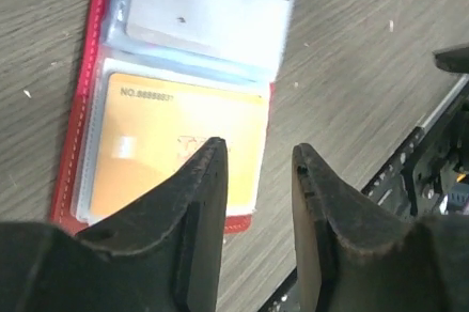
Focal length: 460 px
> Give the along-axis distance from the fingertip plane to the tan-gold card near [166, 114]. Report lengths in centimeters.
approx. 3.2 centimeters
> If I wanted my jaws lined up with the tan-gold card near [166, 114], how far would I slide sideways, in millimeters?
38 millimeters to the left
